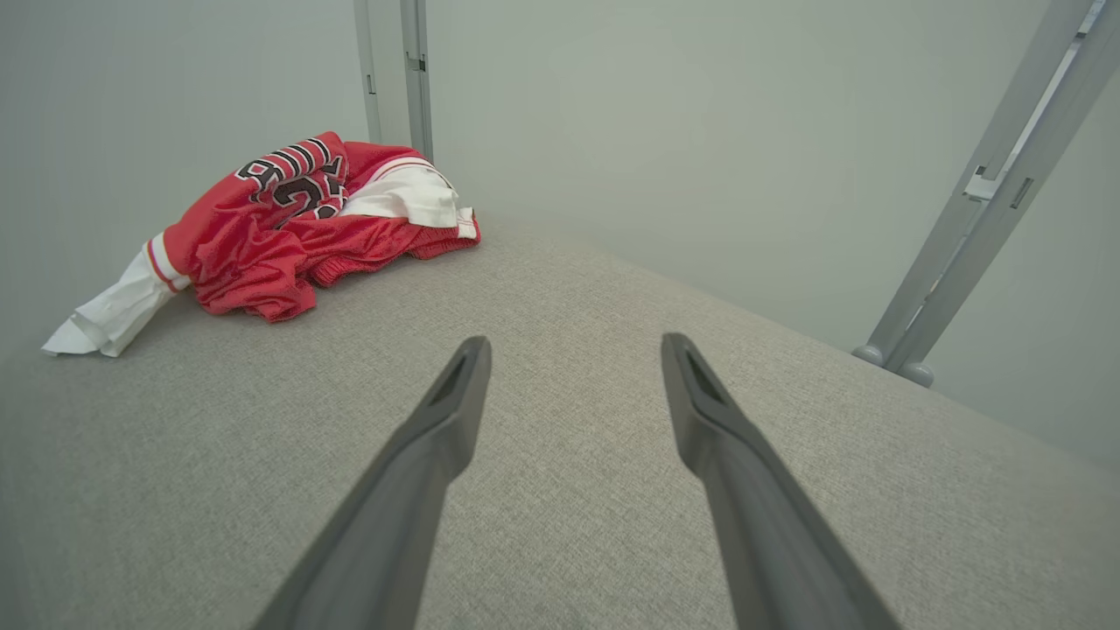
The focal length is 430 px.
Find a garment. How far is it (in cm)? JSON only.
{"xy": [336, 204], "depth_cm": 38.0}
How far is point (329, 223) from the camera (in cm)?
34.8
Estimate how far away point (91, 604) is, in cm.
17.9
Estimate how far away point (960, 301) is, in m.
0.533
